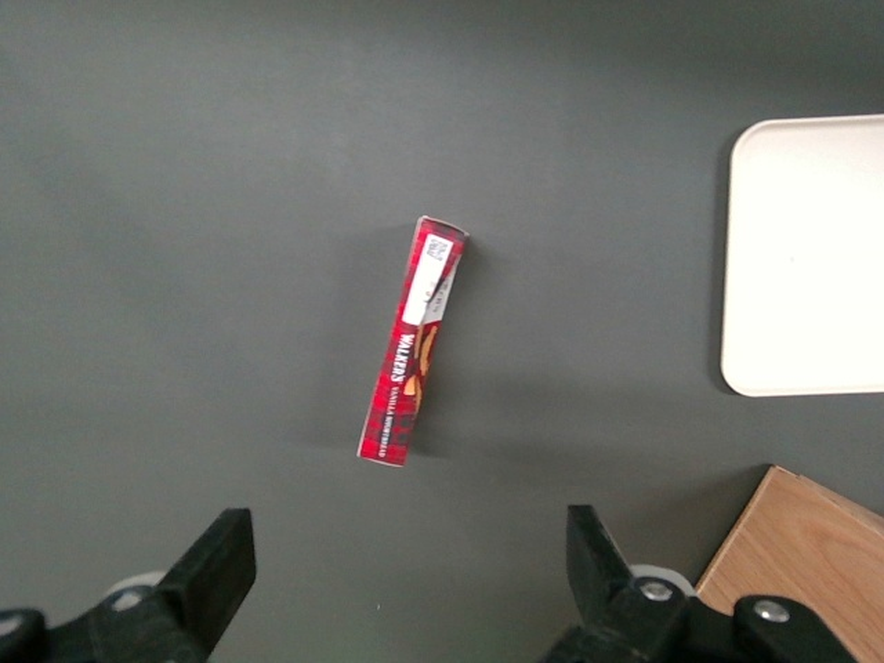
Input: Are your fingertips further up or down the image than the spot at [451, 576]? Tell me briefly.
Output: In the image, the fingertips appear further up.
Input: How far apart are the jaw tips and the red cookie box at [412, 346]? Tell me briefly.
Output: 29.0 centimetres.
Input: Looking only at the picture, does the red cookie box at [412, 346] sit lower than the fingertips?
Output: No.
